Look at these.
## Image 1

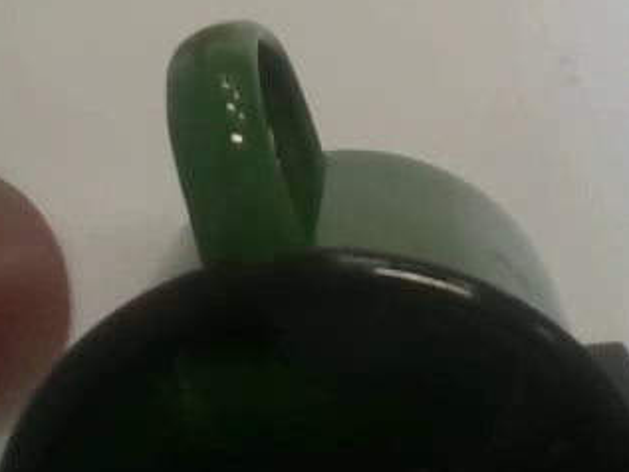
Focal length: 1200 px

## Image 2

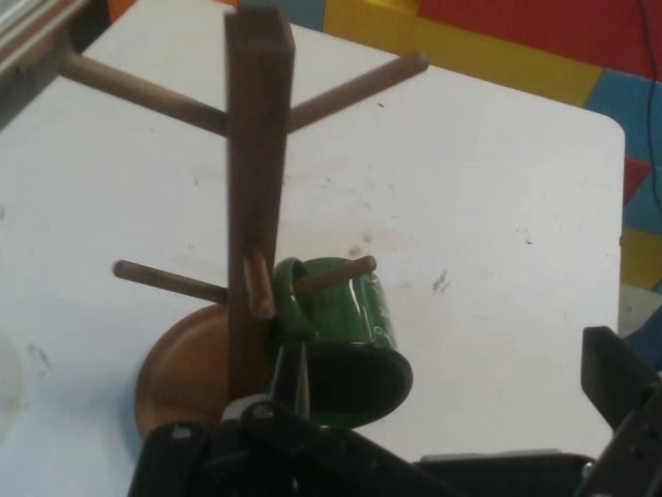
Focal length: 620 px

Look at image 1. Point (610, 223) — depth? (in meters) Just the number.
0.332
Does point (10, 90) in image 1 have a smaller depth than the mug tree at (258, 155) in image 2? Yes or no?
No.
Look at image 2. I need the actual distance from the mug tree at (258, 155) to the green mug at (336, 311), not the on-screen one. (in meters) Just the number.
0.135
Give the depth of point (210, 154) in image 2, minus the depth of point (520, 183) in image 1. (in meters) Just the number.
0.272
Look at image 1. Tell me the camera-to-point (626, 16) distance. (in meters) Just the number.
0.328
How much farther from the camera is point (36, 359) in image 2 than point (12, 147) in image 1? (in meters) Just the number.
0.103
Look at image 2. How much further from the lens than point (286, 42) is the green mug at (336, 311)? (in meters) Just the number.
0.149
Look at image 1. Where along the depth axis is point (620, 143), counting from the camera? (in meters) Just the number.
0.330
